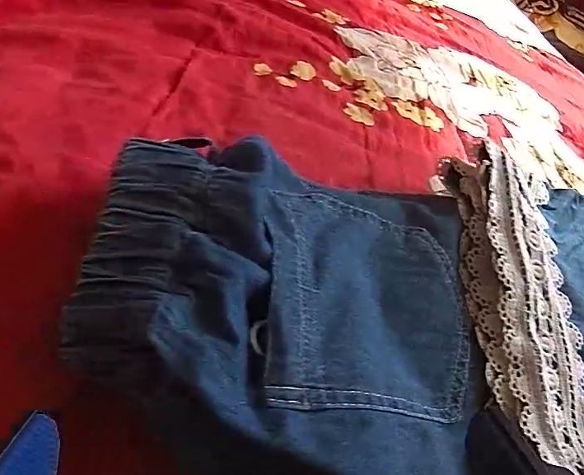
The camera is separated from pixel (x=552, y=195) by 30.7 cm.
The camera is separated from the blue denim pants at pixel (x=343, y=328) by 18.6 cm.
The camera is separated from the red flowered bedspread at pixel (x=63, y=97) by 27.1 cm.
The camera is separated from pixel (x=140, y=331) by 13.8 cm.
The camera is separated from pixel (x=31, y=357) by 16.6 cm.
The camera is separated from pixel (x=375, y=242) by 23.6 cm.
